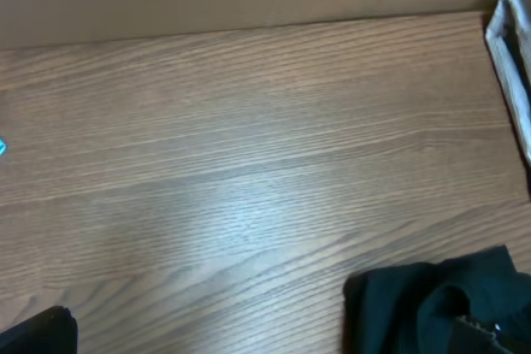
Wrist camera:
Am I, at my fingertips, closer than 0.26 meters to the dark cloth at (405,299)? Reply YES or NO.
NO
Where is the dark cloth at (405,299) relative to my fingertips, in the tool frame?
right: 0.148 meters, then down: 0.209 meters, then forward: 0.246 meters
